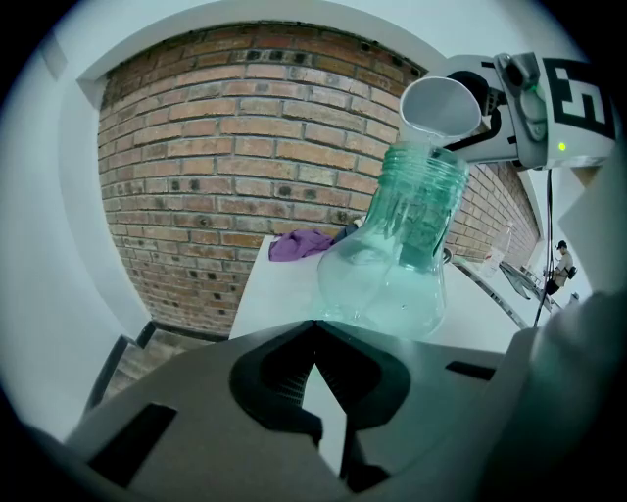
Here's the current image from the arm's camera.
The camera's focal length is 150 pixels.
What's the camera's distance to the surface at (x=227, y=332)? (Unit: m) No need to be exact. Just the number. 0.74
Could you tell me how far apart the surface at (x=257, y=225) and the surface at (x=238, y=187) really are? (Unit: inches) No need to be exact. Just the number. 5
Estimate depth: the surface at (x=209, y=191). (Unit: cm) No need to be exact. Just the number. 38
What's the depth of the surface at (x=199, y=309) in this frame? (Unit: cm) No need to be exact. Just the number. 63
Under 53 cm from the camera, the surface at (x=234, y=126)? yes
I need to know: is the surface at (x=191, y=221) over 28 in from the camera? no
